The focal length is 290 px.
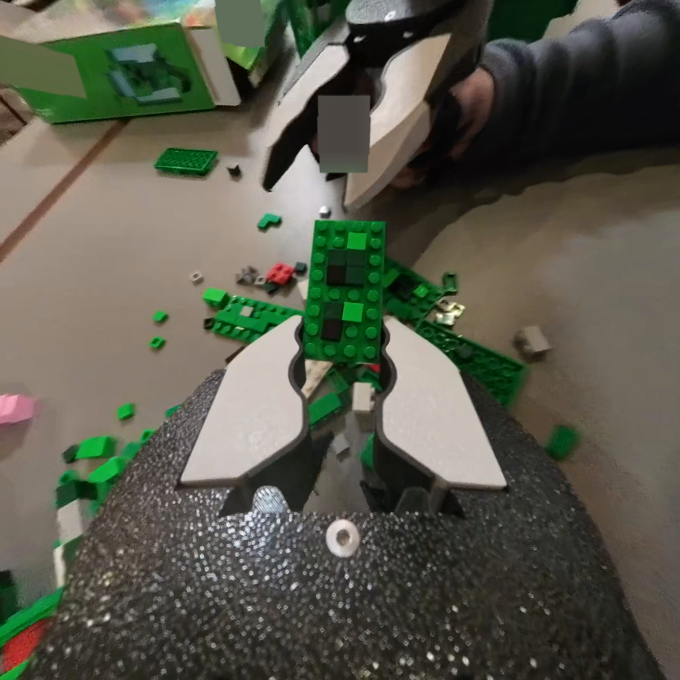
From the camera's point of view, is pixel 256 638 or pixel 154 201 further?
pixel 154 201

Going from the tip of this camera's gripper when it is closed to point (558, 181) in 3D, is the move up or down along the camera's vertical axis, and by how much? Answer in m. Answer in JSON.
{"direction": "up", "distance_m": 0.118}

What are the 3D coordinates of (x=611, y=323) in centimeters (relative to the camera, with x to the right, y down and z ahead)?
(16.3, -1.0, 17.1)

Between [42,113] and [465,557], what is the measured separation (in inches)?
25.00

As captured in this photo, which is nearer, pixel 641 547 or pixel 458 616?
pixel 458 616

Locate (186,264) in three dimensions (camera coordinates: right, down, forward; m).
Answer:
(-0.130, -0.064, 0.241)

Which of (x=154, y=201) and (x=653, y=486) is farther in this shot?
(x=154, y=201)

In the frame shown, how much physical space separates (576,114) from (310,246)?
21.5cm

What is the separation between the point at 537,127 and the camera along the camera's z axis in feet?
0.688

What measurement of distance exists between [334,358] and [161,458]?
65 mm

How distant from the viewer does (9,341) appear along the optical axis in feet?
0.742

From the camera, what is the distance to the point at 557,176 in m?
0.230

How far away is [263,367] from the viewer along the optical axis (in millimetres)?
95

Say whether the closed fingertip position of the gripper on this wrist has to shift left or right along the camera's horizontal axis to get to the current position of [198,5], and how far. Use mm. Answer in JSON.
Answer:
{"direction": "left", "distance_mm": 151}

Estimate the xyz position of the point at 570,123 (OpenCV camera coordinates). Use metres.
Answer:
(0.169, -0.159, 0.210)

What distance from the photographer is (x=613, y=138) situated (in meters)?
0.222

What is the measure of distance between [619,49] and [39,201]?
20.82 inches

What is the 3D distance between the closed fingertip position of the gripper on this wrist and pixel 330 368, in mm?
46

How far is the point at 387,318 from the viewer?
0.399ft

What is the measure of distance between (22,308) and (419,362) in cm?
33.1

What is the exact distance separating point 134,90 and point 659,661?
610 mm

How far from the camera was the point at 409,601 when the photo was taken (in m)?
0.043

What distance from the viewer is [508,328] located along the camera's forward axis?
0.178 m

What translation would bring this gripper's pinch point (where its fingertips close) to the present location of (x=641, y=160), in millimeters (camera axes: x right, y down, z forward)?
(238, -132, 82)

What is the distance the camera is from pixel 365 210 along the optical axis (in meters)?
0.242

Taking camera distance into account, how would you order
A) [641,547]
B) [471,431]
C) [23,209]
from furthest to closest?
1. [23,209]
2. [641,547]
3. [471,431]

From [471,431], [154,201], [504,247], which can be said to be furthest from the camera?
[154,201]
